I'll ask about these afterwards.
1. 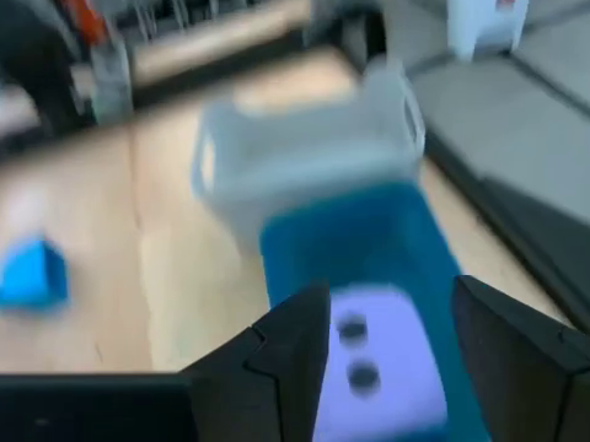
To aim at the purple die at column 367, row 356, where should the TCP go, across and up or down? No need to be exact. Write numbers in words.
two millimetres left and eighty-four millimetres down

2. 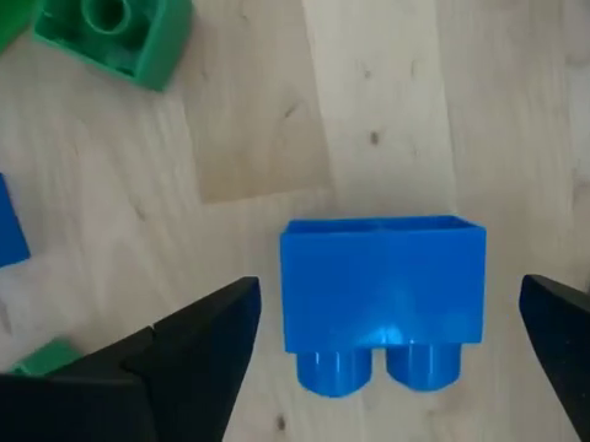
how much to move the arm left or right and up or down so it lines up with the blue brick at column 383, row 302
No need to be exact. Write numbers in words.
one millimetre left and five millimetres down

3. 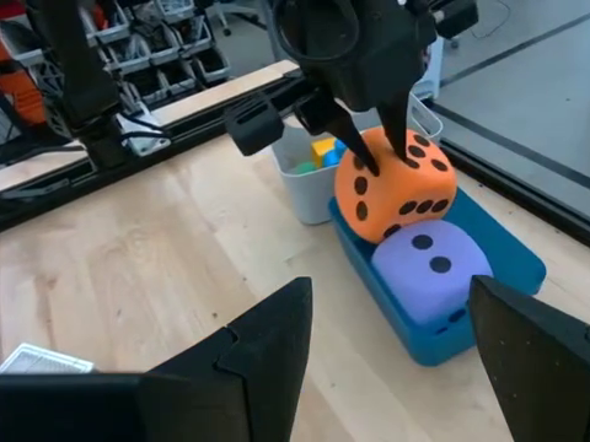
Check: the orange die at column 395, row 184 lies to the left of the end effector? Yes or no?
no

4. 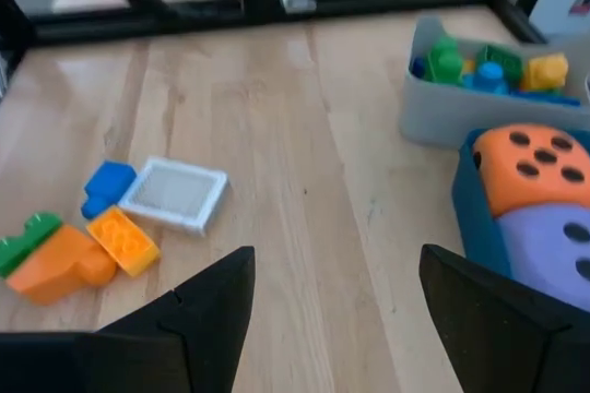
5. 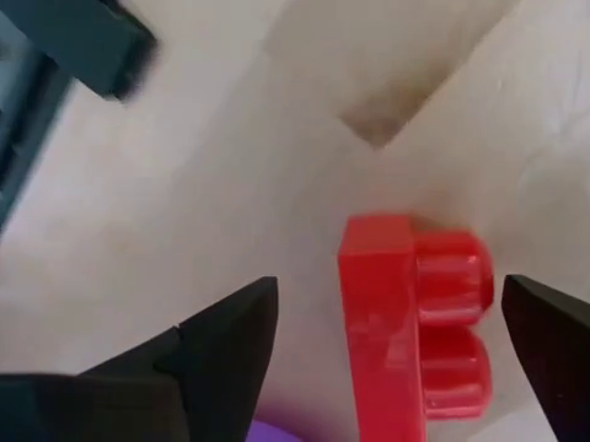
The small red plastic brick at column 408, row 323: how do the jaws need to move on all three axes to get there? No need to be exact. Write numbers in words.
four millimetres right, three millimetres down and eleven millimetres back

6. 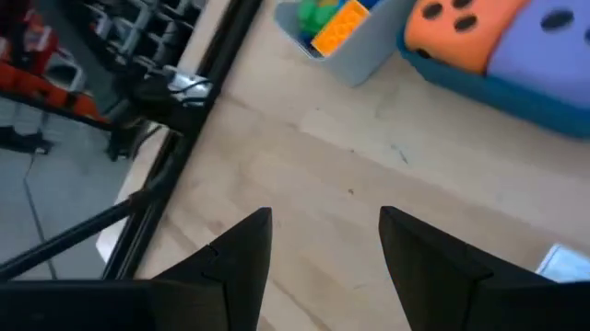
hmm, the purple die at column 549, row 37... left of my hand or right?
right

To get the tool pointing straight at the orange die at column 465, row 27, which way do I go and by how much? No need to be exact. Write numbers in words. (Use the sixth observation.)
one hundred twenty-five millimetres right and seventy-nine millimetres up

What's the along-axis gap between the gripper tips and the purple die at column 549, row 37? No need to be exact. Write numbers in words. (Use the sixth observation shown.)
one hundred twenty-five millimetres

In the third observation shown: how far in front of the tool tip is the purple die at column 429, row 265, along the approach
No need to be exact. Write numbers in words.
one hundred eighty-one millimetres

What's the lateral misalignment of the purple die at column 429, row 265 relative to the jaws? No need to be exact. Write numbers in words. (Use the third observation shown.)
fifty millimetres right

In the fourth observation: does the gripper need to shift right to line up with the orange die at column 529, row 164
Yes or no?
yes

